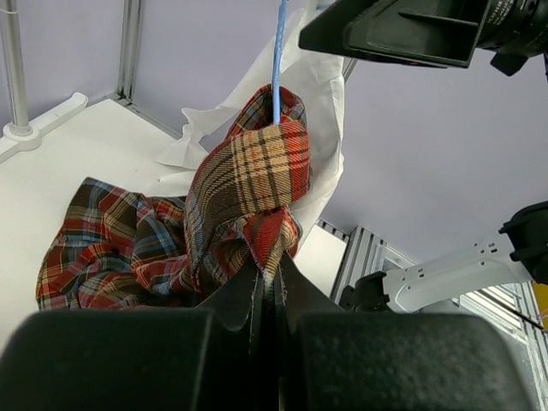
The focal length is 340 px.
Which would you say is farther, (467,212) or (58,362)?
(467,212)

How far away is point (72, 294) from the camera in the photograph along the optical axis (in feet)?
1.631

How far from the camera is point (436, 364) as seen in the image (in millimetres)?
31

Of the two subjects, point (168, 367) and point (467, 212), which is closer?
point (168, 367)

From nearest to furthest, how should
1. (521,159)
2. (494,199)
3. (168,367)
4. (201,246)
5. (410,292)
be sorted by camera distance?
(168,367)
(201,246)
(410,292)
(521,159)
(494,199)

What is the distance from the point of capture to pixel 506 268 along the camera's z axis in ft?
1.435

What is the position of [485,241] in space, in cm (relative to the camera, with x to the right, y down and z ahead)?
(29.9, 4.6, 46.9)

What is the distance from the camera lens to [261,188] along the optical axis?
13.5cm

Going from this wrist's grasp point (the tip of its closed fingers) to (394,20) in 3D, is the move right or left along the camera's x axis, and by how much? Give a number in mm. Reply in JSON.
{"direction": "right", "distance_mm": 73}

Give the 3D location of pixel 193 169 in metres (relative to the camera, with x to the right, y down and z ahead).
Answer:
(-0.193, -0.091, 0.784)

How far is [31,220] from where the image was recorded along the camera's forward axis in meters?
0.559

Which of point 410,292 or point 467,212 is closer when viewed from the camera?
point 410,292

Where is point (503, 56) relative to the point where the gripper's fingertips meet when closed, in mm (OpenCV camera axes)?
(201, -153, 139)

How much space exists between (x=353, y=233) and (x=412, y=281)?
36.1 centimetres

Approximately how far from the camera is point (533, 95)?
23.41 inches

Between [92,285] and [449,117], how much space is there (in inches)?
27.79

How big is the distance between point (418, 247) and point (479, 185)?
22.2 centimetres

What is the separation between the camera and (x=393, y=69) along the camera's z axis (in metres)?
0.655

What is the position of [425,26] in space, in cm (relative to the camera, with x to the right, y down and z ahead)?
(9.3, -11.2, 20.3)

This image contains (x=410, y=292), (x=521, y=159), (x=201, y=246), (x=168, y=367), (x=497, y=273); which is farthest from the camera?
(x=521, y=159)

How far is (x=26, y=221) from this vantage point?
55.6 centimetres

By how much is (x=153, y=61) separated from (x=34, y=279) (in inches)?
23.37

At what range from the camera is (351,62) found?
1.612 feet

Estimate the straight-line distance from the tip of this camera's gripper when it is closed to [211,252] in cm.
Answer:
2.6

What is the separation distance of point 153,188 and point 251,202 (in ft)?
2.044

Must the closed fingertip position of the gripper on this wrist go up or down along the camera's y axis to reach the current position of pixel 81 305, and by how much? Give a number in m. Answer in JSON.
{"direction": "down", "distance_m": 0.116}

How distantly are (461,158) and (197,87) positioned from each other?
0.637 meters
